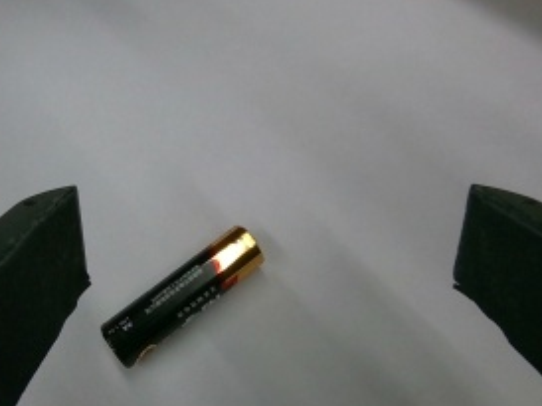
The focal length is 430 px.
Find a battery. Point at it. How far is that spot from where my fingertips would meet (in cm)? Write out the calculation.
Where the fingertips would meet: pixel (264, 203), depth ≈ 11.2 cm
Battery: pixel (163, 311), depth ≈ 11.7 cm
Ahead = object depth − fingertip depth = 11.7 − 11.2 = 0.5 cm
Right of the fingertips ≈ -2.7 cm
Down from the fingertips ≈ 3.0 cm
Straight-line distance = √(ahead² + right² + down²) = √(0.5² + (-2.7)² + 3.0²) = 4.1 cm
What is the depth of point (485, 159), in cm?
15.0
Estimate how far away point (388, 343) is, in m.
0.121
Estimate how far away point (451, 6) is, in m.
0.192
